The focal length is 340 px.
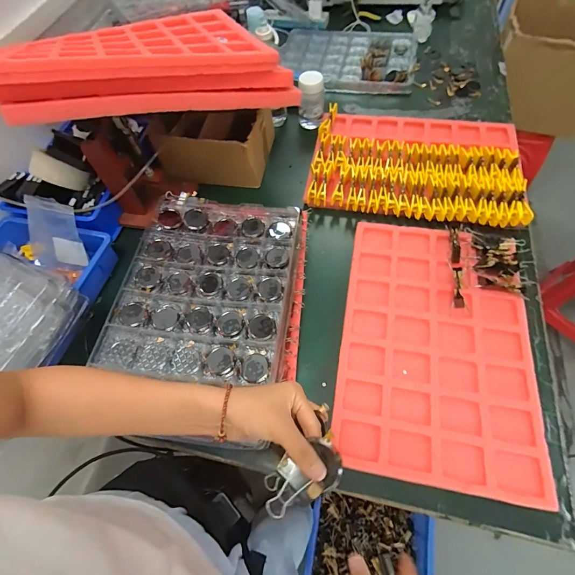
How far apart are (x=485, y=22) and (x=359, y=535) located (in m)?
1.784

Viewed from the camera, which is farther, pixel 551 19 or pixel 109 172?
pixel 551 19

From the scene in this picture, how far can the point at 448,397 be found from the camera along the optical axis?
56.9cm

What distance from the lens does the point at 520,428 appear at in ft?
1.764

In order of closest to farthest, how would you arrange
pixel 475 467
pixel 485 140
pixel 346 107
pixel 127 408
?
pixel 127 408
pixel 475 467
pixel 485 140
pixel 346 107

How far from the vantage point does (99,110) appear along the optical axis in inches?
21.49

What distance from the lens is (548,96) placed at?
3.721ft

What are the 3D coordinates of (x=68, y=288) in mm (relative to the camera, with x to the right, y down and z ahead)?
(-379, 2, 580)

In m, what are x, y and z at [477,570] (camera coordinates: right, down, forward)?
(0.603, 0.900, 1.065)

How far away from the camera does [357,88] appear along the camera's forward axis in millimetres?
1075

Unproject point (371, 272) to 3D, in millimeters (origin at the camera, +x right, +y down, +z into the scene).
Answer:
(178, -31, 708)

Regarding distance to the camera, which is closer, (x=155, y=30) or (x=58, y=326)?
(x=58, y=326)

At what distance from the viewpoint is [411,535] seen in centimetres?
106.5

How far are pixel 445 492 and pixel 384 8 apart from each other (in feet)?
5.198

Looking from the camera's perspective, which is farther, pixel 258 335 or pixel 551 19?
pixel 551 19

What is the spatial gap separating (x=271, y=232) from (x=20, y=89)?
439 millimetres

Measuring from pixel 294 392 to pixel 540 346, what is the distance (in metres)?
0.548

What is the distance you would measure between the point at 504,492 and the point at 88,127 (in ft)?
3.843

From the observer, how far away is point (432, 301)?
2.162 feet

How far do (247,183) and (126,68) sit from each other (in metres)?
0.405

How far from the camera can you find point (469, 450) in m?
0.526

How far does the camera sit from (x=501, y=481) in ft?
1.652

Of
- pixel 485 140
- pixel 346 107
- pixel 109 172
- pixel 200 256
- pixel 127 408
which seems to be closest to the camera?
pixel 127 408
